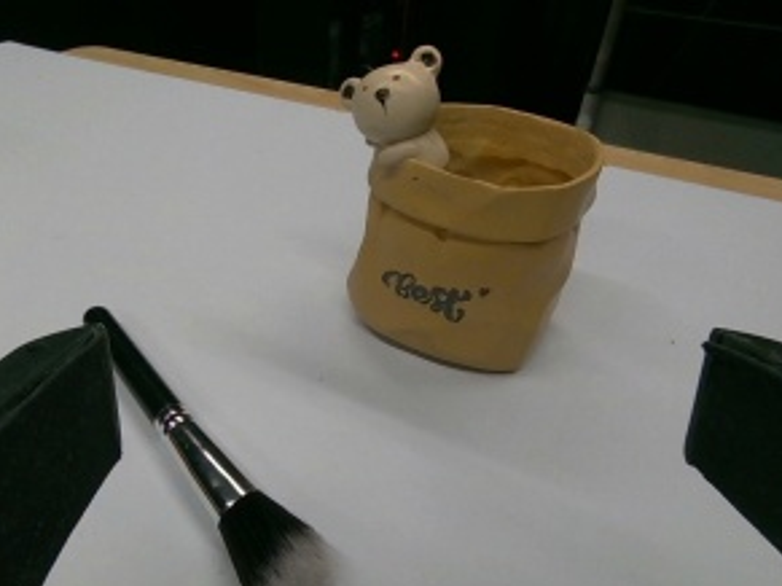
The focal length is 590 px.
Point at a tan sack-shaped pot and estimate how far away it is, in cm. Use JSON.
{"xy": [460, 267], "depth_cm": 19.1}
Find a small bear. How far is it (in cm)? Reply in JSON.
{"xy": [391, 100], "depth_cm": 17.6}
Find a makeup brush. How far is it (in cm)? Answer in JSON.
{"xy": [280, 552], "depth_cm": 14.6}
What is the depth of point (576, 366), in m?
0.225
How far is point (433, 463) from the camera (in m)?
0.187
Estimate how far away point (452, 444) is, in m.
0.194
